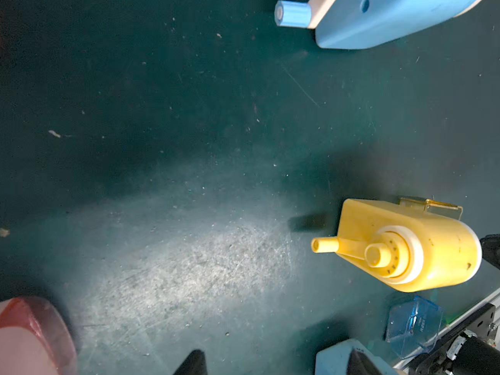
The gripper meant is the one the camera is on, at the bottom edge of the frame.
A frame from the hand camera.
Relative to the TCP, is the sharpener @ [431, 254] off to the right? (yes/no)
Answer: Yes
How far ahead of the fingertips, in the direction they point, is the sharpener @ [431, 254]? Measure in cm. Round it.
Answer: 8 cm
